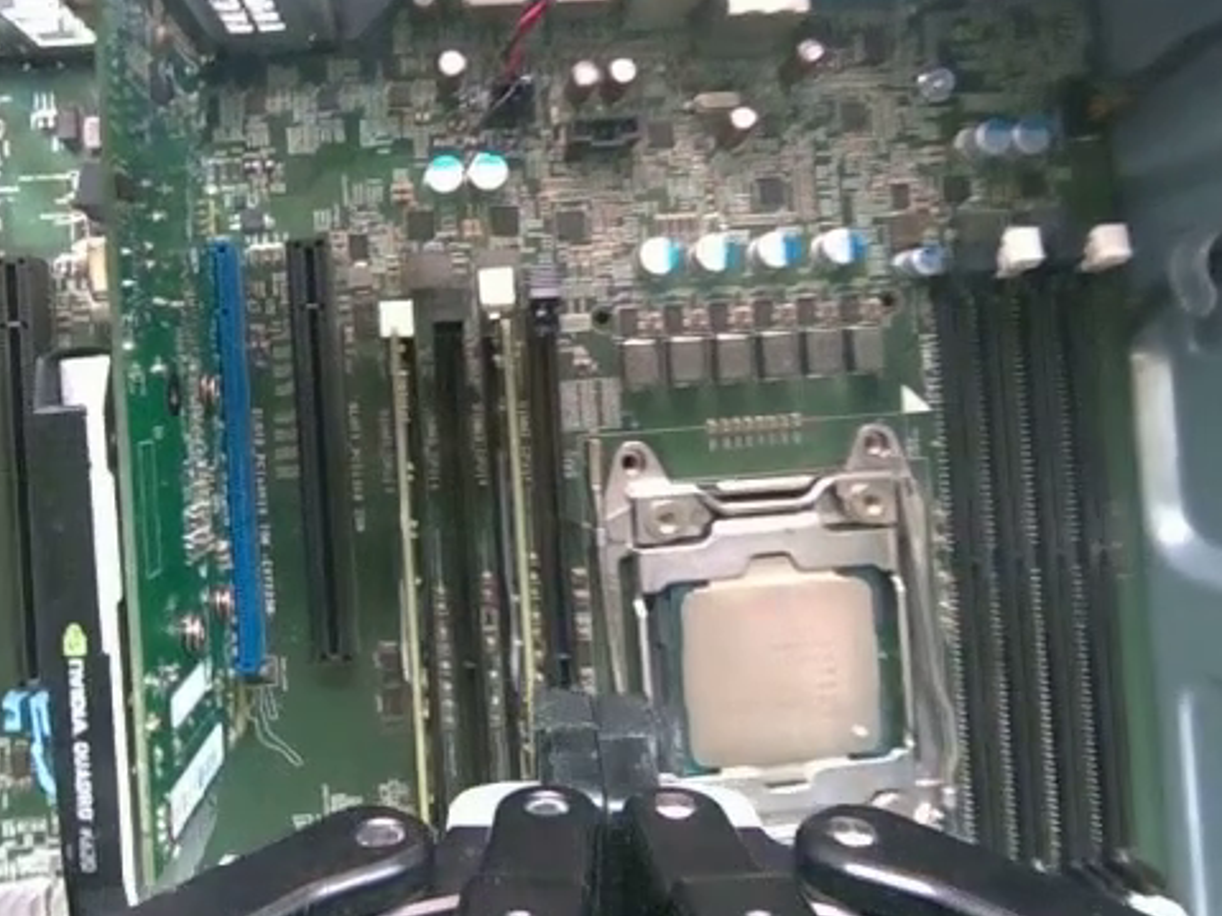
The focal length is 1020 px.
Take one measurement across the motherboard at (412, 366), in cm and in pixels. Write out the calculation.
True size ≈ 17.8 cm
Endpoints: (396, 8), (433, 819)
Apparent size = sqrt((433 - 396)^2 + (819 - 8)^2) = 812 px
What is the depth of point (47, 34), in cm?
20.6
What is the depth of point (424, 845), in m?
0.100
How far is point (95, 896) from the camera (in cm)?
14.9
